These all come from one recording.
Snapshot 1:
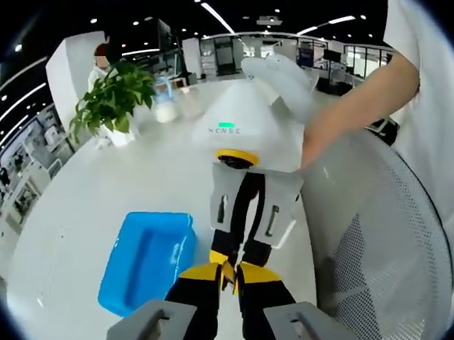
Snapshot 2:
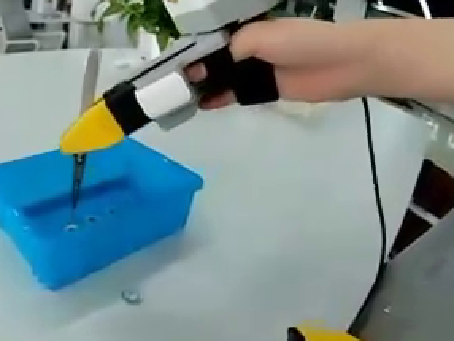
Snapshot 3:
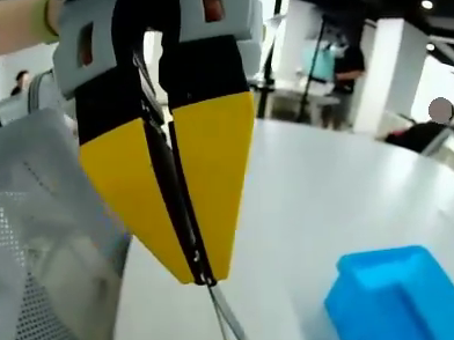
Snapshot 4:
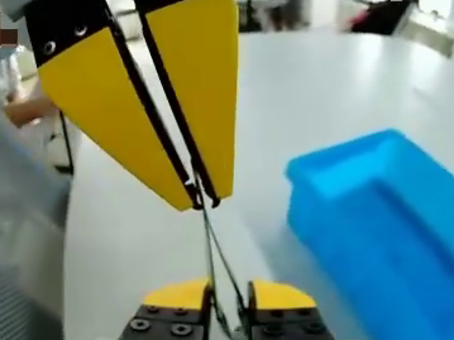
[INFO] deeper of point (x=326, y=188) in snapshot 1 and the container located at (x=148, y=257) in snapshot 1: point (x=326, y=188) in snapshot 1
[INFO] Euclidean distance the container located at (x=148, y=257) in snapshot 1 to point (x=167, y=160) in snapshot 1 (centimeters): 27.8
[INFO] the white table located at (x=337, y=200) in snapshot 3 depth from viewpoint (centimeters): 34.8
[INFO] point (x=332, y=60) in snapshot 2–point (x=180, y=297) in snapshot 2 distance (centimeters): 20.5
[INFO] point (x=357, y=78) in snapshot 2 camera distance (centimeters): 21.3
